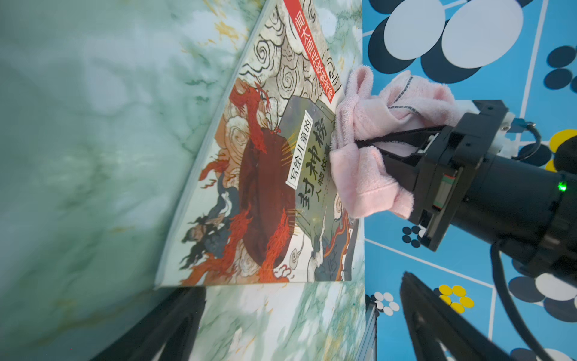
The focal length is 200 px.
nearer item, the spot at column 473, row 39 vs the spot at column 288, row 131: the spot at column 288, row 131
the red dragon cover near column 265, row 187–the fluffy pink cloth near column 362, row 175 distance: 7.8 cm
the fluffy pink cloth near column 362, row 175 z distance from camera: 15.6 cm
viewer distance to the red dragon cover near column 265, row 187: 11.9 cm
